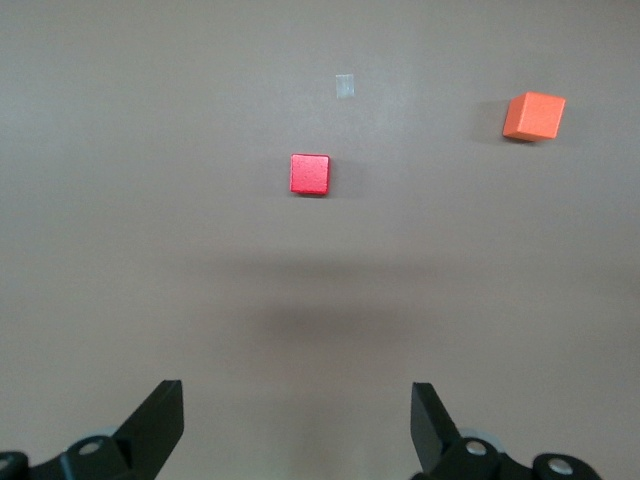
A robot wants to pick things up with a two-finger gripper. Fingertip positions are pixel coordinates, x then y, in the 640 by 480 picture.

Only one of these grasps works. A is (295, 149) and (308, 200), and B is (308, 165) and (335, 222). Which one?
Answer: A

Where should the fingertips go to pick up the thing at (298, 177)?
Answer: [[285, 173], [336, 174]]

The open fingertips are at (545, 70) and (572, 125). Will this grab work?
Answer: No

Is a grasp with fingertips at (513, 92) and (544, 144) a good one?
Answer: Yes

